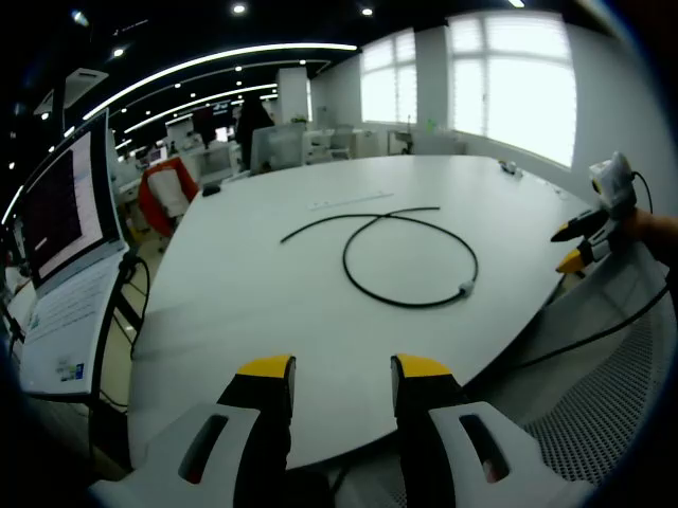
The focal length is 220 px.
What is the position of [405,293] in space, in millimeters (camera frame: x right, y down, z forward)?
(102, 62, 355)

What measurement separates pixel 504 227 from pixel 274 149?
1.512m

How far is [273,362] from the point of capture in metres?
0.092

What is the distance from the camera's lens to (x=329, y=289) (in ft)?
1.220

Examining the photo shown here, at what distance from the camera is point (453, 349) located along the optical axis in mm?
260

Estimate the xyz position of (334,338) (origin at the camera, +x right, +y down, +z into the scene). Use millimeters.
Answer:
(-12, 113, 292)

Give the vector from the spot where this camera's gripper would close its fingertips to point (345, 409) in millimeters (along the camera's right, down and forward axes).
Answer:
(0, 112, 93)

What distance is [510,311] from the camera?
0.297m

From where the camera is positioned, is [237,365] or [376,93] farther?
[376,93]

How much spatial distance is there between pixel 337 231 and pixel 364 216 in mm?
104

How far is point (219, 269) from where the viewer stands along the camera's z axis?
42.4 cm

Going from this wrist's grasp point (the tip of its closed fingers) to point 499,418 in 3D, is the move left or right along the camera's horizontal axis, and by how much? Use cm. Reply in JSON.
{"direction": "right", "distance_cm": 4.6}

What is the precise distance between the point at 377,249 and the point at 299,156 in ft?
4.117

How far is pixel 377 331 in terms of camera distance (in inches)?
11.72

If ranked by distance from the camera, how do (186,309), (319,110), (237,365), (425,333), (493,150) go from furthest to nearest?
(319,110), (493,150), (186,309), (425,333), (237,365)

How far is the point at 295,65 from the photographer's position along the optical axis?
149.75 inches

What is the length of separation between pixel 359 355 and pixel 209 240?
1.606 ft

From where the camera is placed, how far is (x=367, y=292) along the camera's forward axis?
1.172 ft

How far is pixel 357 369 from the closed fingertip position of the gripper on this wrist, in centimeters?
15.9

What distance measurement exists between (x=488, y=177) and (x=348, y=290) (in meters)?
1.127

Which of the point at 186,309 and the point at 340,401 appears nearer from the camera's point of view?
the point at 340,401

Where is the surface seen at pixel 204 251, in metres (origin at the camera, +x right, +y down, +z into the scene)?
(-0.346, -0.011, 0.487)

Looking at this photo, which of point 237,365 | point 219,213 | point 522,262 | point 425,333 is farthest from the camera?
point 219,213

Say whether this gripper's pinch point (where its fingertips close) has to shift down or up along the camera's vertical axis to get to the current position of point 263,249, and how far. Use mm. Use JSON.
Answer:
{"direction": "up", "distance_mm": 73}

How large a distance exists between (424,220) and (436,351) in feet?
1.266

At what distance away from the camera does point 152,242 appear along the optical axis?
2163 millimetres

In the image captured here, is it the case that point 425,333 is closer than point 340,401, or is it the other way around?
point 340,401
